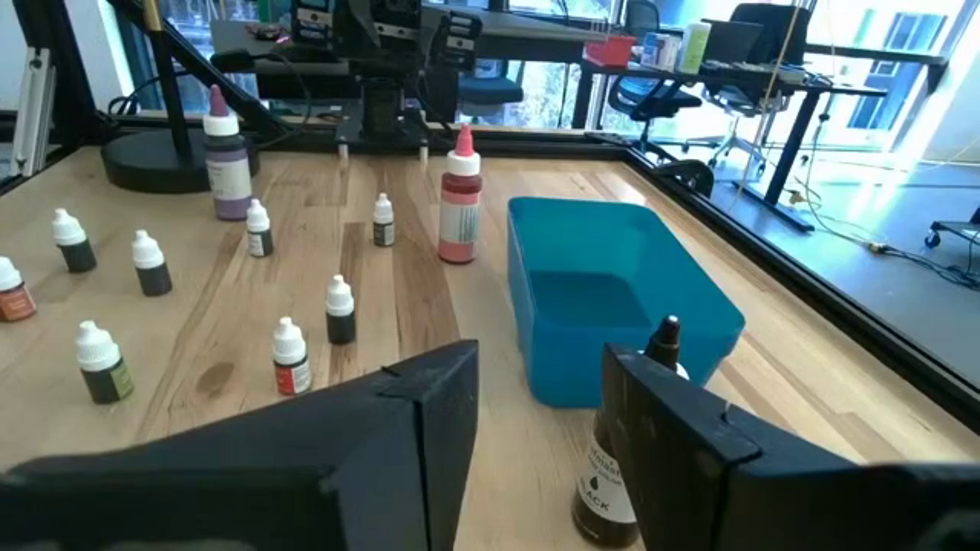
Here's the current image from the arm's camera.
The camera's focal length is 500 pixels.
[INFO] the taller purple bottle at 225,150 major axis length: 11.9 centimeters.
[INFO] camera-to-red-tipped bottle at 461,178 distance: 40.7 centimeters.
